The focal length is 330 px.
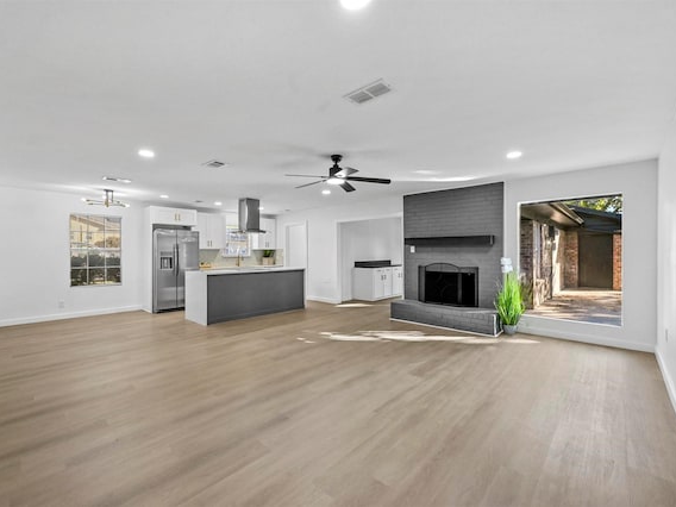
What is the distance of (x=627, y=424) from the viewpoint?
2657 mm

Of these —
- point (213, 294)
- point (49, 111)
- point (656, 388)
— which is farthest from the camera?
point (213, 294)

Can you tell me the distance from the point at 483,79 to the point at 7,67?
3.08 meters

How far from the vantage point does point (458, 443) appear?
2.31 m

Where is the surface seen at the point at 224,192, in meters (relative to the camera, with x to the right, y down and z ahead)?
(-2.20, -1.18, 6.26)

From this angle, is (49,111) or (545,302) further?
(545,302)

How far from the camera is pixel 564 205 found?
22.3 ft

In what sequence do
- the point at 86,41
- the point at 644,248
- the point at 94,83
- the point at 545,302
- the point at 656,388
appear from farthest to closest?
the point at 545,302 → the point at 644,248 → the point at 656,388 → the point at 94,83 → the point at 86,41

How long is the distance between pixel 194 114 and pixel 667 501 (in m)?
3.99

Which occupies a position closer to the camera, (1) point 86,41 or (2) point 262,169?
(1) point 86,41

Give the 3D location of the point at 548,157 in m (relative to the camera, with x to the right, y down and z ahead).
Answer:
(2.59, -1.19, 4.26)

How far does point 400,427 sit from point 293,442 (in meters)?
0.80

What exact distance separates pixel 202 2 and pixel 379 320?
5516mm

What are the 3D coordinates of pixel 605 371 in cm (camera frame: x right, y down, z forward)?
(287, 128, 374)

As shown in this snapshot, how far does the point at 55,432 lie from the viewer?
7.58 ft

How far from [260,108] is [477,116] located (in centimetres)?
187

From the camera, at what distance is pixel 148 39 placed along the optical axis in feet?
5.77

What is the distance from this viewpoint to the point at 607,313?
20.4 feet

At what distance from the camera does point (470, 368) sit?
148 inches

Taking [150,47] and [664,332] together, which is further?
[664,332]

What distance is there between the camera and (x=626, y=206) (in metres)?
4.57

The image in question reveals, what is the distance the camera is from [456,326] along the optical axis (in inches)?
218

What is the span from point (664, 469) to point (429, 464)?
4.69ft
